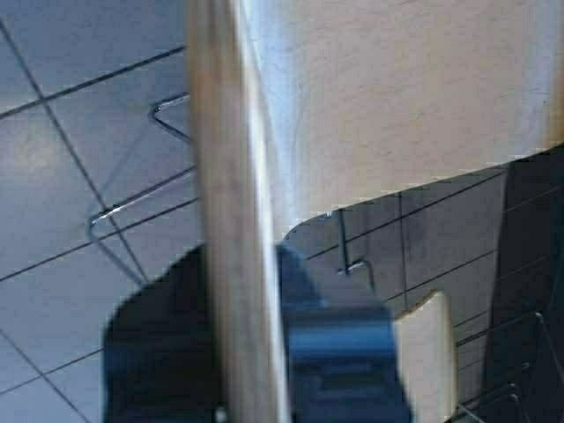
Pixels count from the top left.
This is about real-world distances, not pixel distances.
The distance of the spot at (37, 27) from the spot at (18, 278) is about 44.9 cm.
Looking through the camera, the spot at (108, 77) is about 84.3 cm away.
The camera depth at the spot at (63, 231) is 98.1 cm.
The distance from the camera to the spot at (102, 112) comes out to 87.1 cm.
The spot at (101, 179) has a depth from the camera of 94.0 cm.
From where the picture was taken, the spot at (18, 278) is about 101.4 cm away.
The z-distance from the camera to the spot at (20, 211) is 93.2 cm.
Looking through the camera, the spot at (37, 27) is about 77.0 cm away.
